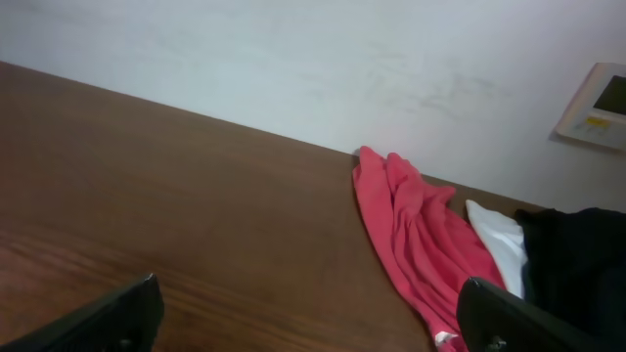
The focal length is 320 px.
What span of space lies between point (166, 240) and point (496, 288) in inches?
13.02

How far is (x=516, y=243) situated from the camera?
0.441 m

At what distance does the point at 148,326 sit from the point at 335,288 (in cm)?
26.4

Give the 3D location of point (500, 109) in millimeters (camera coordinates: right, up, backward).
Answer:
(342, 118, -567)

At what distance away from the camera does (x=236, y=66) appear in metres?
0.603

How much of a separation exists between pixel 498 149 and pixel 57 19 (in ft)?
2.916

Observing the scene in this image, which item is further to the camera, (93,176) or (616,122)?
(616,122)

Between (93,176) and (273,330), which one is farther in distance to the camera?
(93,176)

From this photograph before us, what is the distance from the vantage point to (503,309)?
0.244 feet

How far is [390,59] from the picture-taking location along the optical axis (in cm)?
55.8

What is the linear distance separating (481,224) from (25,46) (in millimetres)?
925

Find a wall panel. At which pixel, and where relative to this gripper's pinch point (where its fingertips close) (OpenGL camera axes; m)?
(597, 106), offset (0.491, 0.153, -0.443)

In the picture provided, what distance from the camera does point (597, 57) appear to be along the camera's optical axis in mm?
510

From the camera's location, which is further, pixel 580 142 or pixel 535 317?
pixel 580 142

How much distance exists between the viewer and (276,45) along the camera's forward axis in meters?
0.576

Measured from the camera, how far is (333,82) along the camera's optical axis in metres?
0.590

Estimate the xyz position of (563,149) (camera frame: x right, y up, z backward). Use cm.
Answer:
(47.0, 4.8, -58.2)

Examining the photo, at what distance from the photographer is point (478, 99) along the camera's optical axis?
1.852 feet
